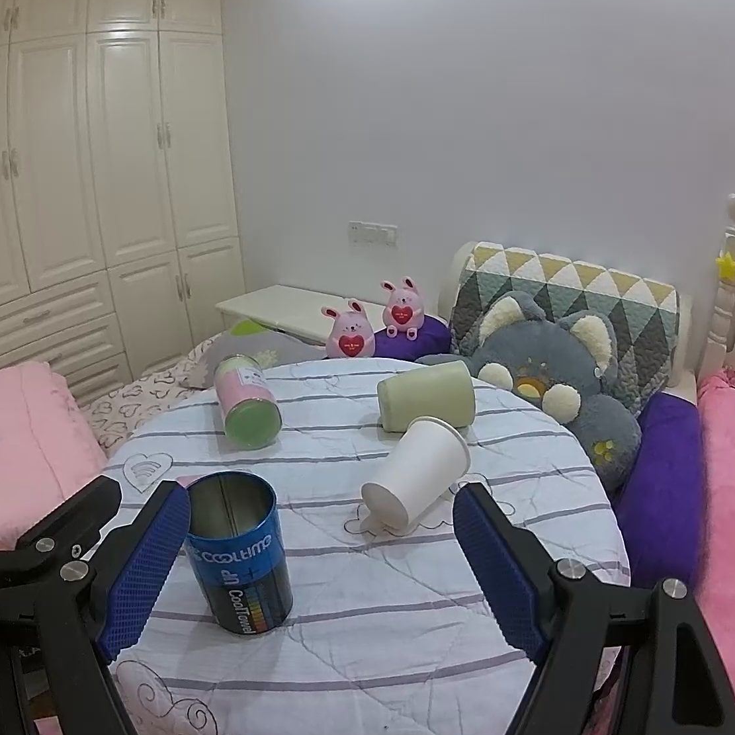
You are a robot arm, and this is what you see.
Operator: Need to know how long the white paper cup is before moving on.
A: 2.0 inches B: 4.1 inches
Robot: B
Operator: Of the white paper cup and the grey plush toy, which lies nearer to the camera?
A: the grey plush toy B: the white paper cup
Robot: B
